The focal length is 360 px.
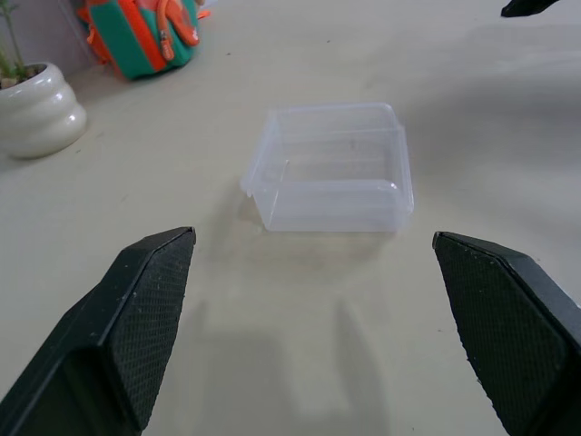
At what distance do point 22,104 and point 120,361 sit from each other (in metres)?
0.40

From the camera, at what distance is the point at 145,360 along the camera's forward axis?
6.9cm

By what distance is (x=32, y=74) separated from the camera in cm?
38.1

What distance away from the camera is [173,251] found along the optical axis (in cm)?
8.5

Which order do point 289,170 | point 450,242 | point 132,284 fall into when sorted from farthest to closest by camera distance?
point 289,170 > point 450,242 > point 132,284

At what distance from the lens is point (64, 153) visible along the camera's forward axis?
1.244ft

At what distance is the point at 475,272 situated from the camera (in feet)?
0.27

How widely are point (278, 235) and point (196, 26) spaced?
1.299 feet

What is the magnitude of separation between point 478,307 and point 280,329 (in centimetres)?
12.4

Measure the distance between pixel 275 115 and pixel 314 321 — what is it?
151mm

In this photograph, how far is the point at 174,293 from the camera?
85mm

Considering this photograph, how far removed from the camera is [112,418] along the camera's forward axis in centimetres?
6.3

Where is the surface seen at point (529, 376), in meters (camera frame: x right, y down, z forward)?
(0.043, 0.028, 0.064)

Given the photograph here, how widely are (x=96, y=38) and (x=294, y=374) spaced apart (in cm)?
46.4

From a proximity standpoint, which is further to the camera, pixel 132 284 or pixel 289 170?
pixel 289 170

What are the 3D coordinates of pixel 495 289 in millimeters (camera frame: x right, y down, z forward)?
(43, 15, 74)

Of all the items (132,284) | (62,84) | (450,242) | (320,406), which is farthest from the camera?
(62,84)

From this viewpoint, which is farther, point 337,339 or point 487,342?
point 337,339

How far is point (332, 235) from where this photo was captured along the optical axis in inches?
8.84

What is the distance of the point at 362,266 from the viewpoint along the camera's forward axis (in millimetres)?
204

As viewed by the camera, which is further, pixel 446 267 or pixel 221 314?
pixel 221 314

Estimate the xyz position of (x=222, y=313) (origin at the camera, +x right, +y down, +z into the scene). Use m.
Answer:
(-0.038, 0.053, 0.201)
